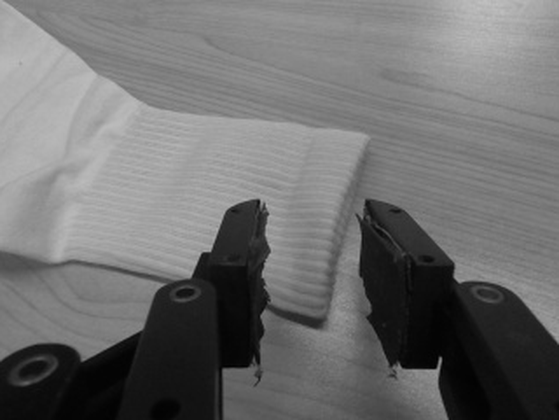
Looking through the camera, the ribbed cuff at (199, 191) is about 0.151 m away.
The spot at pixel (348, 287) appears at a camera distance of 0.126 m.
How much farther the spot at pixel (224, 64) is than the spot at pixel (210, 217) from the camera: 0.038 m.
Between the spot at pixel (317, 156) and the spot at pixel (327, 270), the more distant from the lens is the spot at pixel (317, 156).
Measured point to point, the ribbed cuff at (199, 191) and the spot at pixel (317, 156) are 0.048 m apart.
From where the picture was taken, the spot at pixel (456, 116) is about 0.151 m away.
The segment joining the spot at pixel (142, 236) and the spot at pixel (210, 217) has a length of 0.027 m.
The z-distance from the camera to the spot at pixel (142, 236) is 0.145 m.
